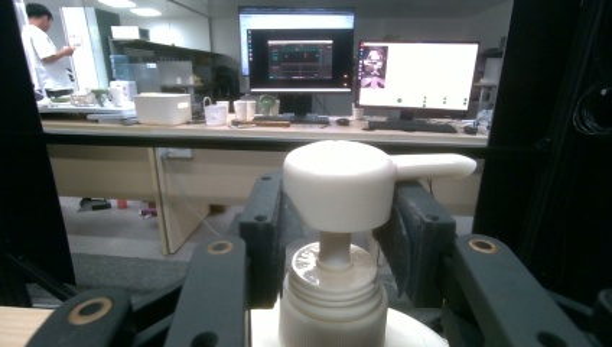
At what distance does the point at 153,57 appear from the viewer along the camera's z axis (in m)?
4.684

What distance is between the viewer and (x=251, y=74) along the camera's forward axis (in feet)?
6.030

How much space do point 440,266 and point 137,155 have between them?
181.8 centimetres

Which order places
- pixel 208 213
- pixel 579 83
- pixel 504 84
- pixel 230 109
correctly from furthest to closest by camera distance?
pixel 208 213
pixel 230 109
pixel 504 84
pixel 579 83

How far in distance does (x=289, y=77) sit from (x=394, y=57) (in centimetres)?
60.1

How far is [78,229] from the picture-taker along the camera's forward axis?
2.042m

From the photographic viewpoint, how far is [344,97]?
2.030 m

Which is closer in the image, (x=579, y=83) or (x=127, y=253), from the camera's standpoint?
(x=579, y=83)

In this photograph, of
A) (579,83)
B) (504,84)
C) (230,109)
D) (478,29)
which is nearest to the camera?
(579,83)

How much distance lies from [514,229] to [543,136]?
0.349 metres

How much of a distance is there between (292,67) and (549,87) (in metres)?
1.244

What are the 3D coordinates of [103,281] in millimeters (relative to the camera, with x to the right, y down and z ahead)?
(-1028, 548, 1582)

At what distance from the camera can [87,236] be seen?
77.58 inches

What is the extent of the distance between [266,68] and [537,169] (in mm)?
1408

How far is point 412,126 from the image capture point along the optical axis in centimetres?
163.5

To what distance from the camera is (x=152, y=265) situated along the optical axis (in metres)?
1.710

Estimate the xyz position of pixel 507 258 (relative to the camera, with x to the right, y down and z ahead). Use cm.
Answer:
(4.2, 1.8, 6.5)

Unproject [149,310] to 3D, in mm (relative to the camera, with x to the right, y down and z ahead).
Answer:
(-32, 28, 64)

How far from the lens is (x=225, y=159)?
1613 mm

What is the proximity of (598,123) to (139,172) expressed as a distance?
189.8 centimetres

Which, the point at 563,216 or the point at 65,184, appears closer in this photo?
the point at 563,216

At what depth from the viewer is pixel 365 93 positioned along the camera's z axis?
1790 millimetres

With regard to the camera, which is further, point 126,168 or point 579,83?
point 126,168
